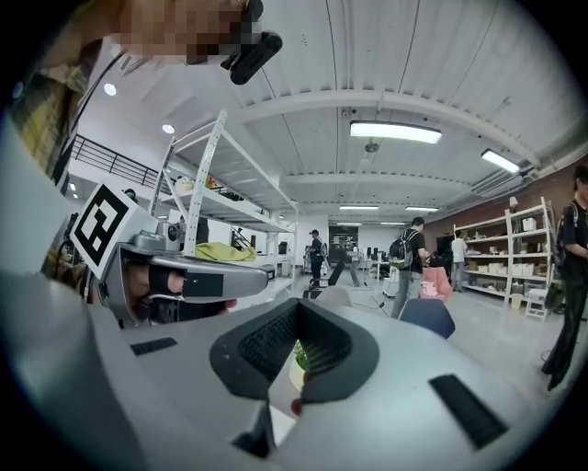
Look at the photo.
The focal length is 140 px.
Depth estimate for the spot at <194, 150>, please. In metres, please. 0.91
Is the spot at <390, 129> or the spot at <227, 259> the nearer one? spot at <227, 259>
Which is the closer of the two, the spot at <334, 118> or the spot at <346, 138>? spot at <334, 118>
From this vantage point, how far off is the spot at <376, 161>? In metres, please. 2.49
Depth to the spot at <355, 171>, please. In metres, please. 3.02
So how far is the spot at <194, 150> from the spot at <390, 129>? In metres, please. 2.14
